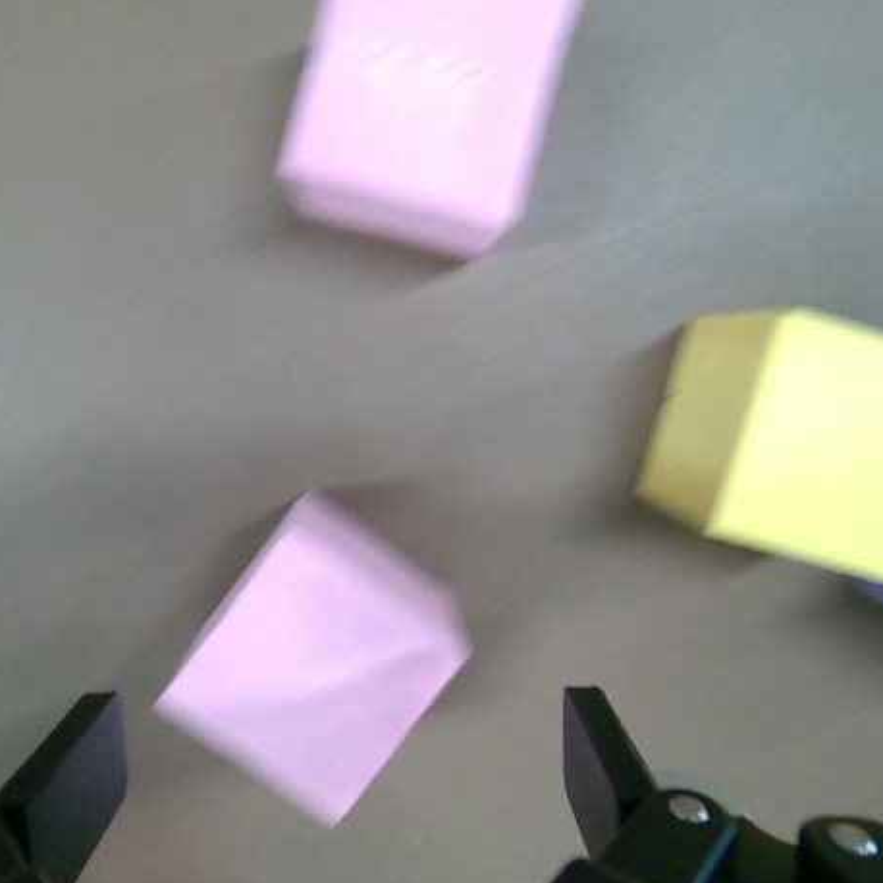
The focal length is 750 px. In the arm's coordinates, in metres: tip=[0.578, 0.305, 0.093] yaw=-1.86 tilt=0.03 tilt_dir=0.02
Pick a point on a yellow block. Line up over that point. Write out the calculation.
Yellow block: pixel (812, 448)
Spot straight below the gripper: (354, 639)
Error right in the picture: about 0.122 m
Error up in the picture: about 0.051 m
Picture right, in the arm's axes = (cos(yaw), sin(yaw)) = (cos(-1.86), sin(-1.86)) = (-0.285, -0.958)
Picture up, in the arm's axes = (-sin(yaw), cos(yaw)) = (0.958, -0.285)
Move = error right * picture right + error up * picture up = 0.122 * (-0.285, -0.958) + 0.051 * (0.958, -0.285) = (0.014, -0.131) m
New position = tip + move = (0.578, 0.305) + (0.014, -0.131) = (0.592, 0.174) m
Length of the move = sqrt(0.014^2 + (-0.131)^2) = 0.132 m
Lined up before the move (within 0.02 m)? 0.132 >= 0.02, so no
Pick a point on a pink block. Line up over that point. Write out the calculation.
Pink block: pixel (311, 681)
Spot straight below the gripper: (354, 639)
Error right in the picture: about -0.012 m
Error up in the picture: about -0.012 m
Picture right, in the arm's axes = (cos(yaw), sin(yaw)) = (cos(-1.86), sin(-1.86)) = (-0.285, -0.958)
Picture up, in the arm's axes = (-sin(yaw), cos(yaw)) = (0.958, -0.285)
Move = error right * picture right + error up * picture up = -0.012 * (-0.285, -0.958) + (-0.012) * (0.958, -0.285) = (-0.008, 0.015) m
New position = tip + move = (0.578, 0.305) + (-0.008, 0.015) = (0.570, 0.320) m
Length of the move = sqrt((-0.008)^2 + 0.015^2) = 0.017 m
Lined up before the move (within 0.02 m)? 0.017 < 0.02, so yes
